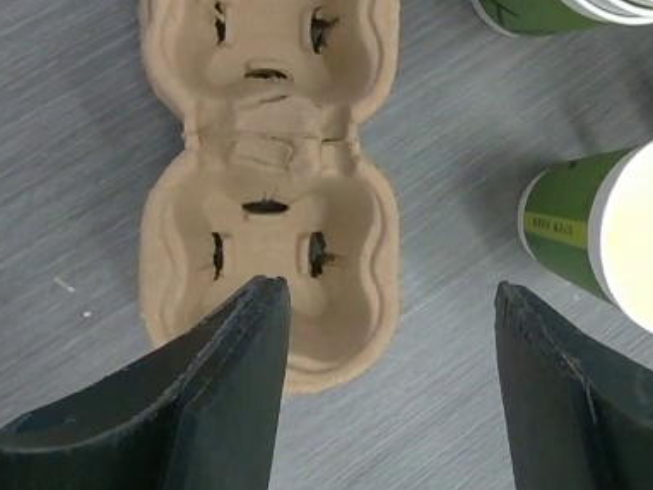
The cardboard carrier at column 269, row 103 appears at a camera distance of 26.9 centimetres.
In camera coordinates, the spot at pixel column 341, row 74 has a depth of 30.0 centimetres.
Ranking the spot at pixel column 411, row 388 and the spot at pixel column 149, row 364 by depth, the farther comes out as the spot at pixel column 411, row 388.
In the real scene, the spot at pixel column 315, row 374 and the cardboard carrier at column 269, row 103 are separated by 11.3 centimetres, point to point.
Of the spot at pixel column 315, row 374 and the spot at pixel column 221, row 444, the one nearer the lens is the spot at pixel column 221, row 444.
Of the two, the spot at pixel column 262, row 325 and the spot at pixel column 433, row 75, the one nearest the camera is the spot at pixel column 262, row 325.
